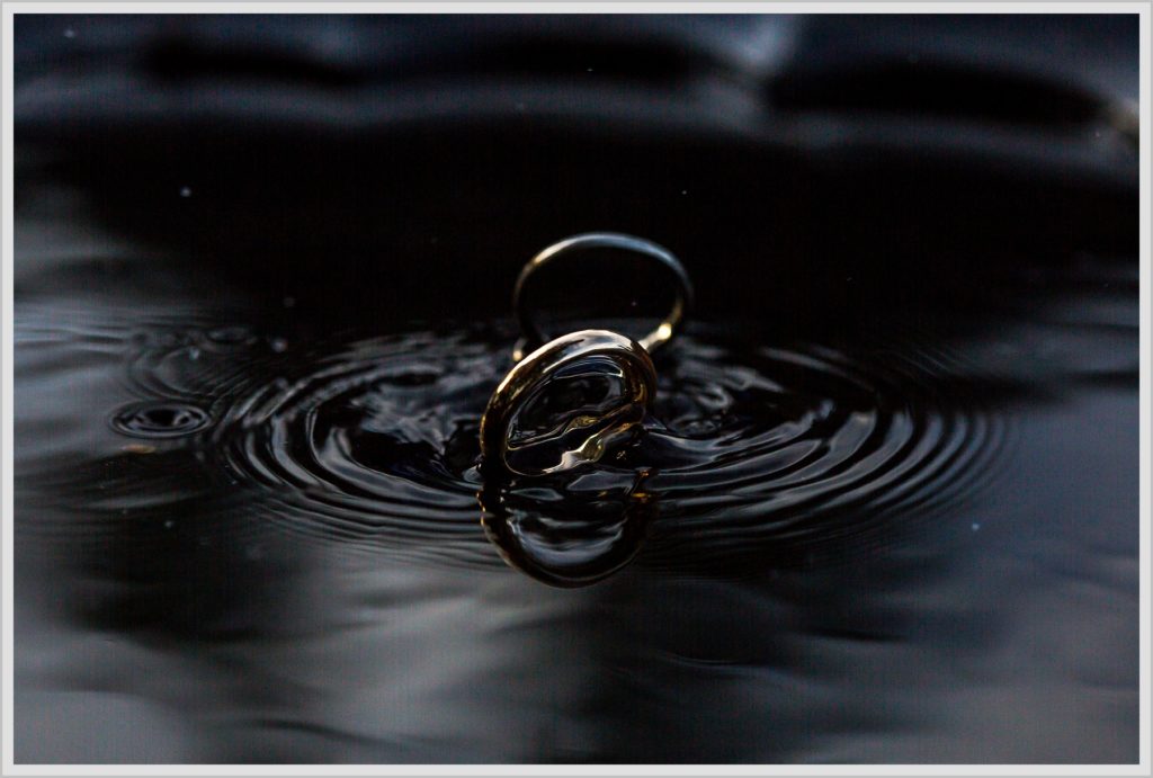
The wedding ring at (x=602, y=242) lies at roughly 277 mm from the camera.
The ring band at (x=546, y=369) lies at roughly 248 mm from the camera.
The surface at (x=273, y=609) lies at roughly 241 mm from the camera.
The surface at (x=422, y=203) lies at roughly 342 mm from the camera.
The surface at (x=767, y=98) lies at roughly 371 mm from the camera.
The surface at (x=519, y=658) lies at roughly 232 mm from the camera.
